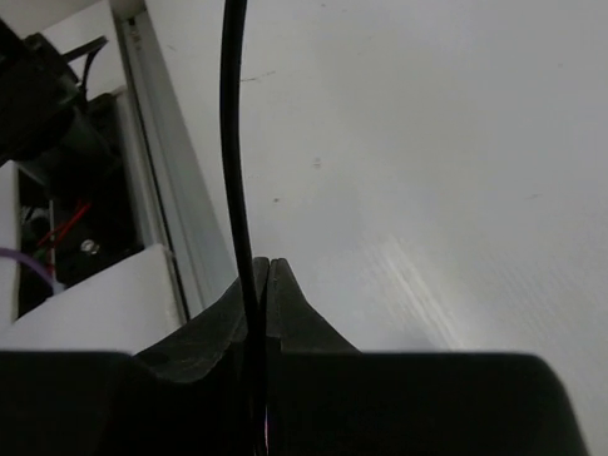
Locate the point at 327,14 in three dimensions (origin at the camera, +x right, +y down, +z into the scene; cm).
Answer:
(2.2, -19.6, 44.3)

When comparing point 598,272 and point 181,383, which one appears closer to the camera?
point 181,383

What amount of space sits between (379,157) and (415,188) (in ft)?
0.123

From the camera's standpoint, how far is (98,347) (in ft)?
1.050

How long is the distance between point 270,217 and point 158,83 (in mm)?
232

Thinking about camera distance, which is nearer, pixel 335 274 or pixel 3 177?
pixel 335 274

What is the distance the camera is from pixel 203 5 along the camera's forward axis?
20.26 inches

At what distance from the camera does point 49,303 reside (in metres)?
0.352

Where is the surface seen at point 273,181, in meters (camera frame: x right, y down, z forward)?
(-0.022, -0.034, 0.357)

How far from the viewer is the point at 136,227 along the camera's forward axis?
36.4 centimetres

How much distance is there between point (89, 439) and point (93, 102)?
489mm

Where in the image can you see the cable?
(235, 98)

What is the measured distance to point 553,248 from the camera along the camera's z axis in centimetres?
27.2

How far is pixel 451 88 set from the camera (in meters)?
0.353

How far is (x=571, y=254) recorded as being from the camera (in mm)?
268

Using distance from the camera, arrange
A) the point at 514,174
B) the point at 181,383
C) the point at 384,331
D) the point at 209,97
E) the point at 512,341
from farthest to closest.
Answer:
the point at 209,97 > the point at 514,174 > the point at 384,331 > the point at 512,341 > the point at 181,383

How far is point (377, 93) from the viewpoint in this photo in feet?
1.222

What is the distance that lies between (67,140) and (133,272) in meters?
0.110
